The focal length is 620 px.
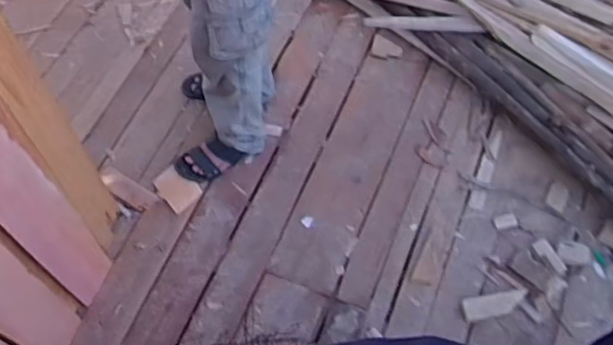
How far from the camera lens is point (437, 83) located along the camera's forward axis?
1894 millimetres

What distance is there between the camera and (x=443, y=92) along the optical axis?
188.3 cm

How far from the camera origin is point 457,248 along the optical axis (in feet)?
5.48

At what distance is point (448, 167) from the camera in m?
1.78

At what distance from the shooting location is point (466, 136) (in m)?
1.82

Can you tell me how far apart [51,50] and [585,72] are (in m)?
1.61

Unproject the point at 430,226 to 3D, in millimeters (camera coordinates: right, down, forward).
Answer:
(338, 148, 1692)

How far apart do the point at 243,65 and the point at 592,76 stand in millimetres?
1027

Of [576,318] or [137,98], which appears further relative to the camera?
[137,98]

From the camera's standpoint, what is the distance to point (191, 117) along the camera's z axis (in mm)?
1801

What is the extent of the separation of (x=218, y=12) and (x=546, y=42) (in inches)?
41.08

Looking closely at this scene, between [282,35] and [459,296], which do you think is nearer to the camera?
[459,296]

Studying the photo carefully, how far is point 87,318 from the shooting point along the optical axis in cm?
155.5

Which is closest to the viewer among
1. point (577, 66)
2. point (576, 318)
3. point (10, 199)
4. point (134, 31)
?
point (10, 199)

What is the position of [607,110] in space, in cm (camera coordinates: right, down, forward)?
(85.0, -17.7, 176.3)

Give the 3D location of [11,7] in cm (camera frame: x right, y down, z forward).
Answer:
(-95.4, -53.3, 201.5)

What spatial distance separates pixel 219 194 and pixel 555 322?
932mm

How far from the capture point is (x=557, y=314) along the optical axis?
158.4 cm

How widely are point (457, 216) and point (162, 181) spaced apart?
0.82 meters

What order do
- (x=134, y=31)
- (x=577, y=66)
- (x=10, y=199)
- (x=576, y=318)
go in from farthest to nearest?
1. (x=134, y=31)
2. (x=577, y=66)
3. (x=576, y=318)
4. (x=10, y=199)

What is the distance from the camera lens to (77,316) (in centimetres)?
153.8

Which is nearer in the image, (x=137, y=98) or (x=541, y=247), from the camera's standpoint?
(x=541, y=247)

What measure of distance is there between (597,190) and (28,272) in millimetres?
1376
